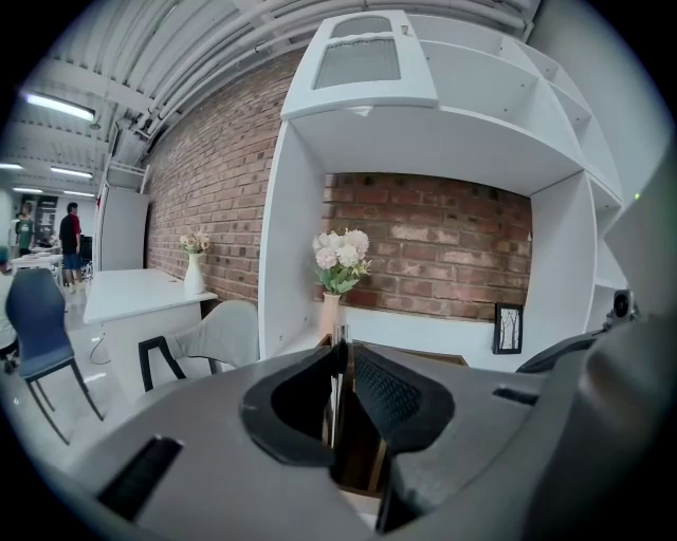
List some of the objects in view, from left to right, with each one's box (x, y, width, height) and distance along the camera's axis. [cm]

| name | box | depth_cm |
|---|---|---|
| grey armchair | [139, 300, 120, 103] | 53.1 |
| white vase | [184, 254, 21, 41] | 62.1 |
| white flower bouquet | [313, 229, 57, 66] | 30.9 |
| pink vase | [319, 293, 22, 44] | 41.3 |

